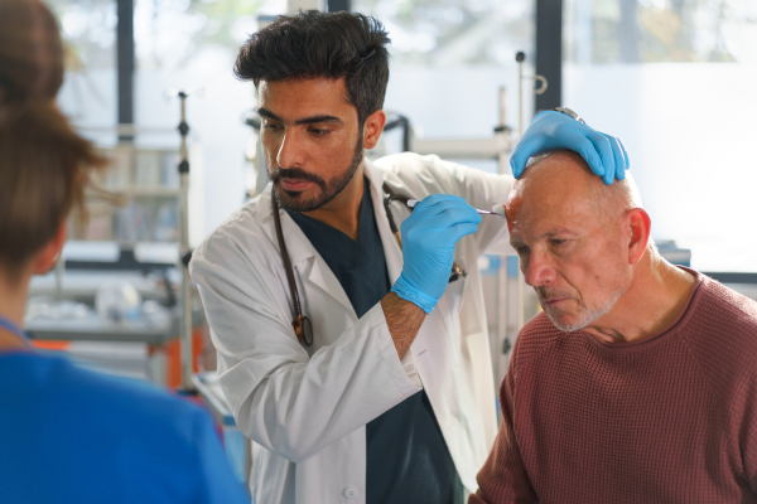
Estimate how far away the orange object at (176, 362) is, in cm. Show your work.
Endpoints: (200, 327), (171, 389)
True size ≈ 36.5 cm
Apparent size = sqrt((200 - 171)^2 + (389 - 327)^2) = 68 px
Focal length ≈ 640 px
Distance = focal length * true size / apparent size = 640 * 36.5 / 68 = 343.5 cm
